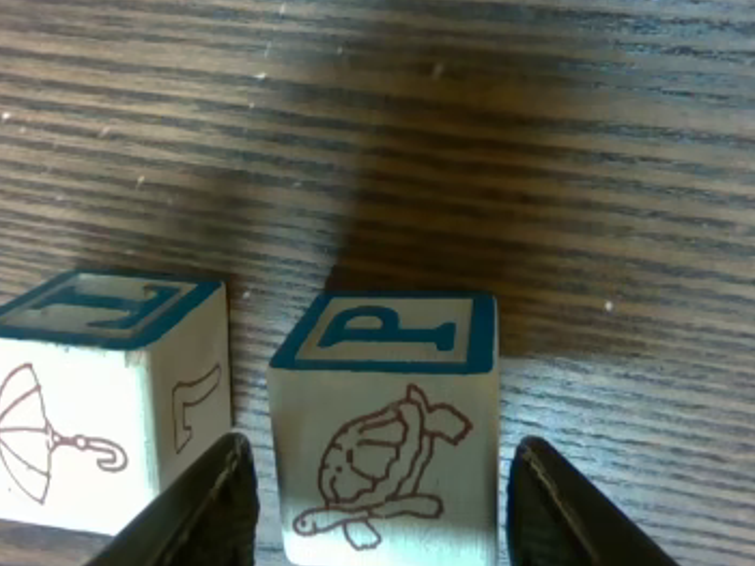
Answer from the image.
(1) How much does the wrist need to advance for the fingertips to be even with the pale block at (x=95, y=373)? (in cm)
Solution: 0.6 centimeters.
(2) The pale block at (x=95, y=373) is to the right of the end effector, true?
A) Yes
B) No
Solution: B) No
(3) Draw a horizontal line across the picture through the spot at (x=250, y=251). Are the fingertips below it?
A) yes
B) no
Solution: A) yes
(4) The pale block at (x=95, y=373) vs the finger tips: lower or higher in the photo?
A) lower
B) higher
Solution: B) higher
